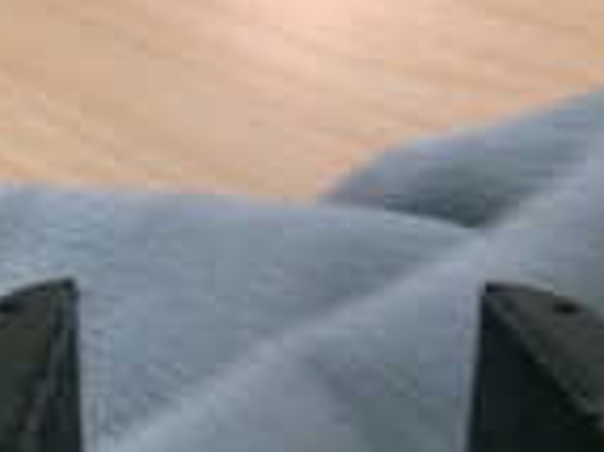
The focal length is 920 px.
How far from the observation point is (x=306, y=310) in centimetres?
18.2

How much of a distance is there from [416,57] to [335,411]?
0.409ft

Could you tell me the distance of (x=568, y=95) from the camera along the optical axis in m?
0.240

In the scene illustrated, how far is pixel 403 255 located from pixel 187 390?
0.050m

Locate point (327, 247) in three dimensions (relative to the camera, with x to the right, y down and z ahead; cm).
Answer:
(0.5, 0.5, 18.6)

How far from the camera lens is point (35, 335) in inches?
3.41

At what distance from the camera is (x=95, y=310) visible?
0.188 meters

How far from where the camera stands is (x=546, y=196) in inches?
7.23

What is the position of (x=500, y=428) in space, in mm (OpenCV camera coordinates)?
(20, 21, 97)

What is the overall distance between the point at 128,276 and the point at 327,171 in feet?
0.206

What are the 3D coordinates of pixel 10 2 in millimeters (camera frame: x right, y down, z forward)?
(-91, -69, 282)

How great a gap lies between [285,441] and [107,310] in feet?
0.184

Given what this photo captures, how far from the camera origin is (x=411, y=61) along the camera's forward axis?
252mm

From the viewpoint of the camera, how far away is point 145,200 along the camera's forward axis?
0.200 metres

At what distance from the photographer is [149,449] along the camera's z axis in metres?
0.150

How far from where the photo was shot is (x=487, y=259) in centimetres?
17.4

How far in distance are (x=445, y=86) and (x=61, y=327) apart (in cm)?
17.2
